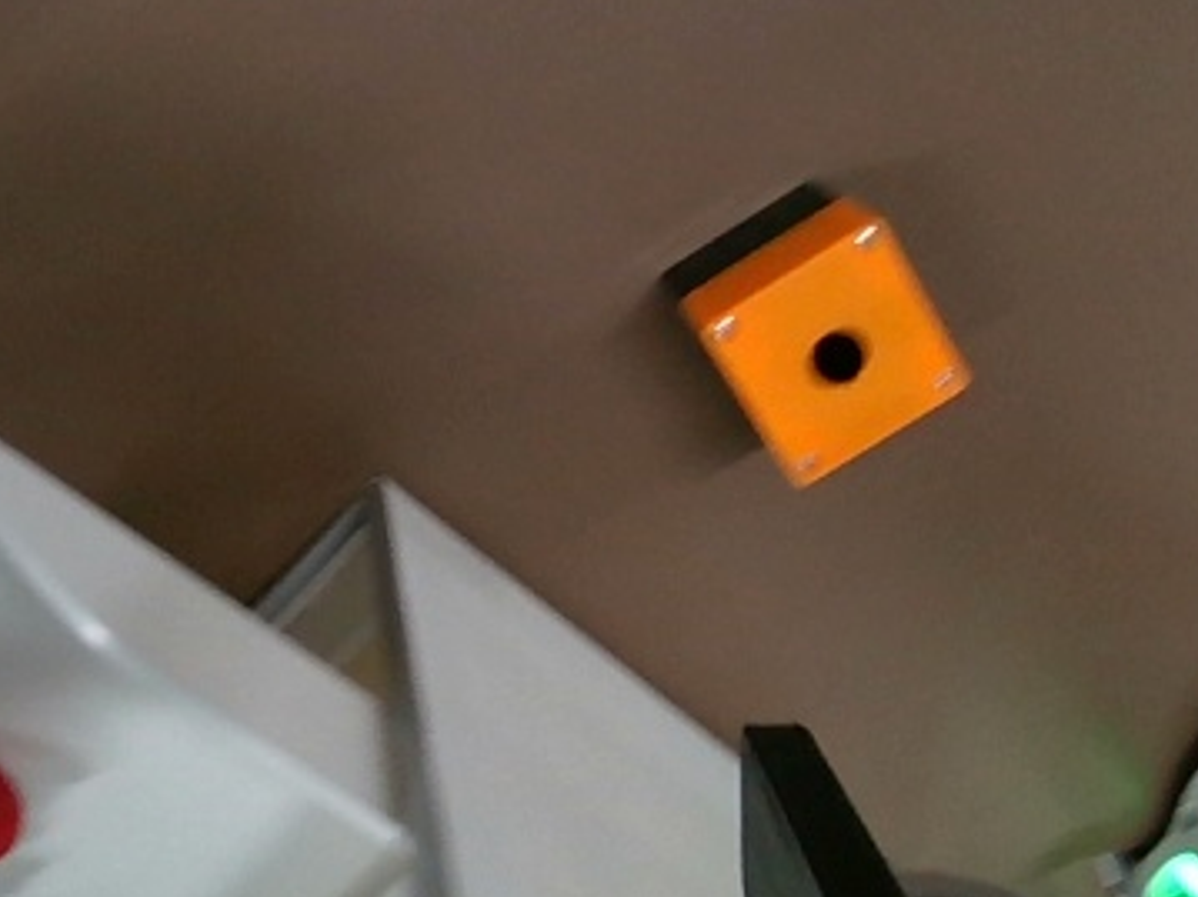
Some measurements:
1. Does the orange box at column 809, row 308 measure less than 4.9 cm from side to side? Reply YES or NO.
NO
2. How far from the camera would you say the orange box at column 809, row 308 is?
45.8 cm
